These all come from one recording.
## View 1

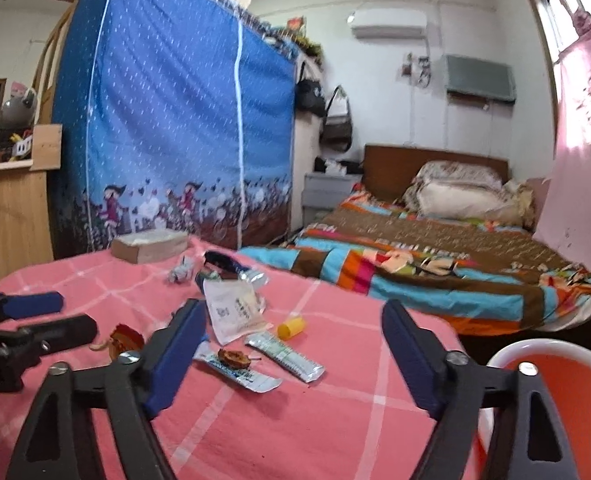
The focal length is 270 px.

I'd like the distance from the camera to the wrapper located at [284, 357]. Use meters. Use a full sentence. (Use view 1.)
From the lens, the wrapper located at [284, 357] is about 0.210 m away.
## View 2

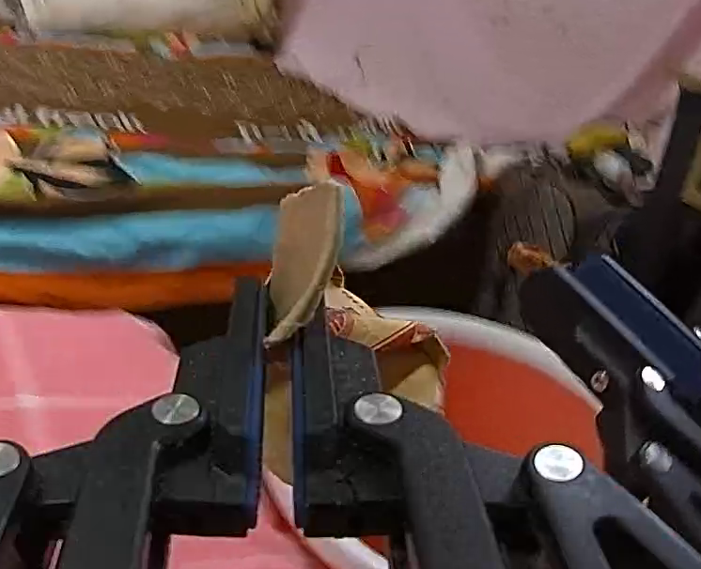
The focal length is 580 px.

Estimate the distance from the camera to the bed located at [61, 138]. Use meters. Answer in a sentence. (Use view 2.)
The distance between the camera and the bed located at [61, 138] comes out to 0.779 m.
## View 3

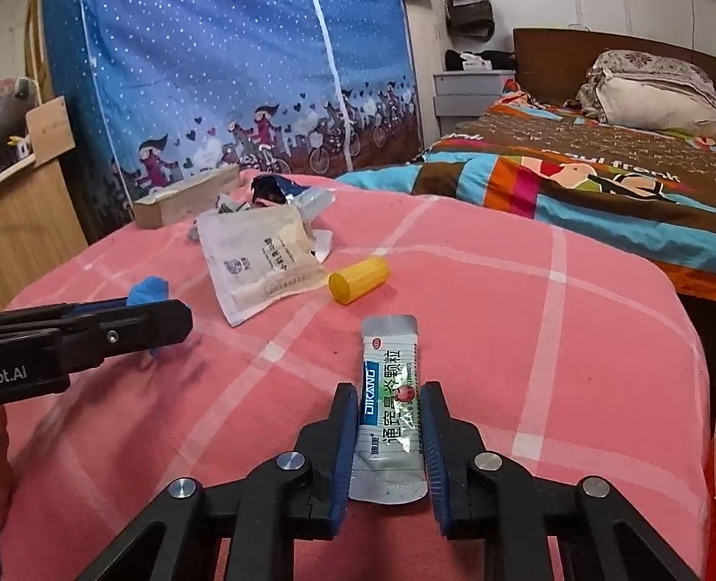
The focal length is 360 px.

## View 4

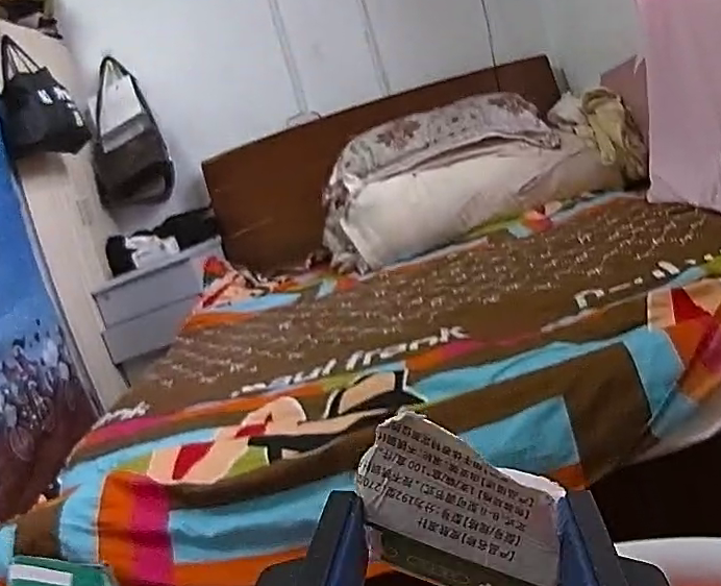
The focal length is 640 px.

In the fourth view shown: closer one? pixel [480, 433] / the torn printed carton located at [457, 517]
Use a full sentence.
Of the two, pixel [480, 433] and the torn printed carton located at [457, 517], the one nearest the camera is the torn printed carton located at [457, 517].
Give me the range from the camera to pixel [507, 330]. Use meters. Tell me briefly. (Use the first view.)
From the lens, pixel [507, 330] is about 0.458 m away.
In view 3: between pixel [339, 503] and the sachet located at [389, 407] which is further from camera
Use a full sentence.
In terms of distance to the camera, between pixel [339, 503] and the sachet located at [389, 407] the larger belongs to the sachet located at [389, 407].
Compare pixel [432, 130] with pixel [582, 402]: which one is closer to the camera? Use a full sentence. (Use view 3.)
Of pixel [432, 130] and pixel [582, 402], the shallower in depth is pixel [582, 402].
